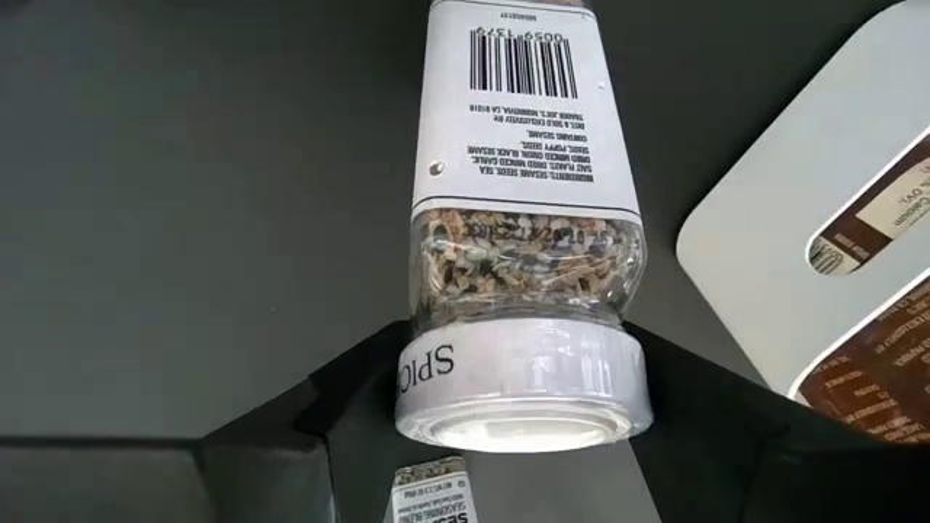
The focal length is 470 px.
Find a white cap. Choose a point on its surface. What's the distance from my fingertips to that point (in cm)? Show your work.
Where the fingertips would meet: at (512, 348), depth ≈ 11.0 cm
White cap: at (518, 384), depth ≈ 7.3 cm
Ahead = object depth - fingertip depth = 7.3 - 11.0 = -3.7 cm
Right of the fingertips ≈ -0.3 cm
Down from the fingertips ≈ -0.1 cm
Total distance = √(ahead² + right² + down²) = √((-3.7)² + (-0.3)² + (-0.1)²) = 3.7 cm
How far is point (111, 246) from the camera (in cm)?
15.9
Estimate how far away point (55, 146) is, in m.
0.138
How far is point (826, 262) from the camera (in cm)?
14.3
